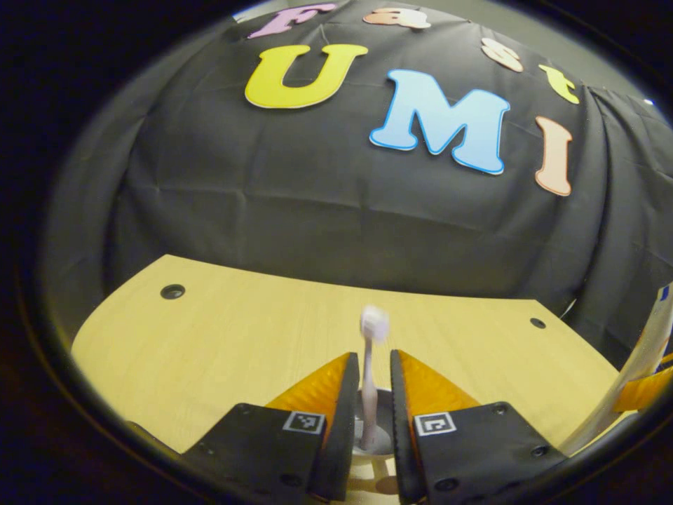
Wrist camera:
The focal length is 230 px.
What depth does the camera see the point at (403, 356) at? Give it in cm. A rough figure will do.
12

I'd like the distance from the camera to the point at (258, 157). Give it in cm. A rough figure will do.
51

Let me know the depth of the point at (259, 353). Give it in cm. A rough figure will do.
29

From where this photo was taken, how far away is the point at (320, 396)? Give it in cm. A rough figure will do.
8

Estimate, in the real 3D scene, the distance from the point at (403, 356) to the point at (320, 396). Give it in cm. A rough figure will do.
6

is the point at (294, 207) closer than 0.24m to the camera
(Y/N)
N.

